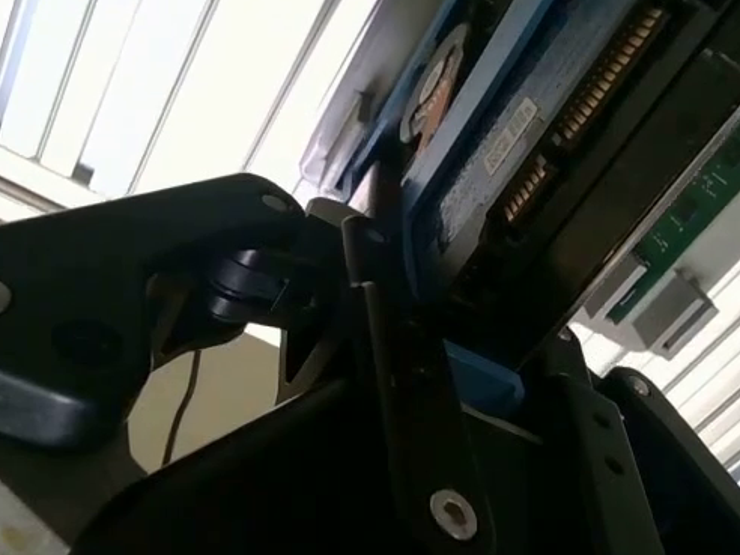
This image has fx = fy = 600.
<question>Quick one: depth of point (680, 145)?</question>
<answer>Looks like 9.1 cm.</answer>
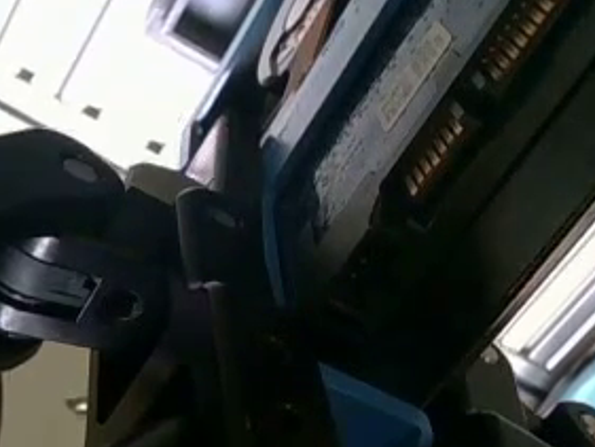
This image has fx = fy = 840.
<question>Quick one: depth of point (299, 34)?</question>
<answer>Looks like 17.5 cm.</answer>
